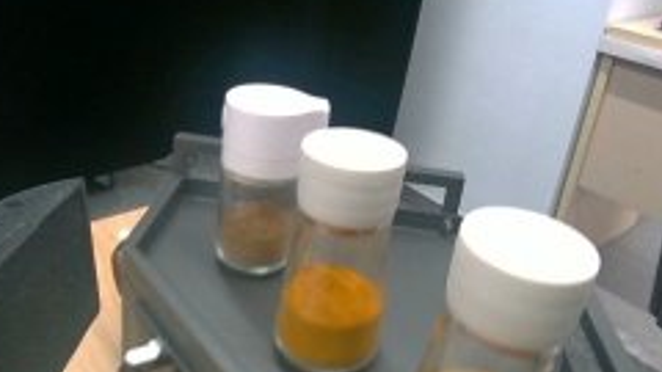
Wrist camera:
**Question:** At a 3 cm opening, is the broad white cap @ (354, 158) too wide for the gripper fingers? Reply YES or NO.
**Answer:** YES

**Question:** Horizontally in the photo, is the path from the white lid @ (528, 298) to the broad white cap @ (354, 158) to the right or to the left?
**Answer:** left

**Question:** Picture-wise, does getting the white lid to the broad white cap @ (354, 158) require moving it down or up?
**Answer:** up

